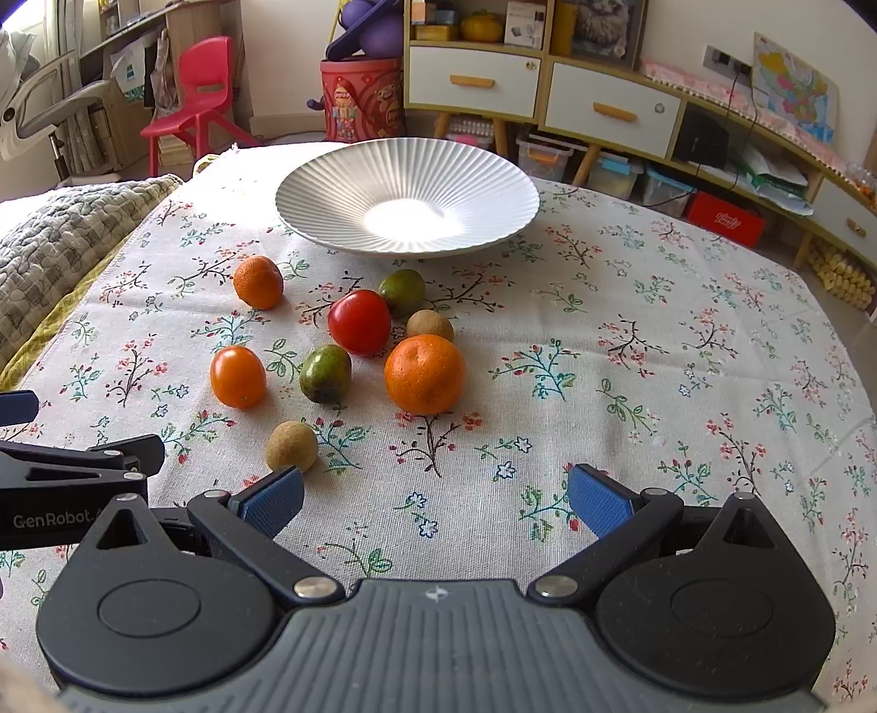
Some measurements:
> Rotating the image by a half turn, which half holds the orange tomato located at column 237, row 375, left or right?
right
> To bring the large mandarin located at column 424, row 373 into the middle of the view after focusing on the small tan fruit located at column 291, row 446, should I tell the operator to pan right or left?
right
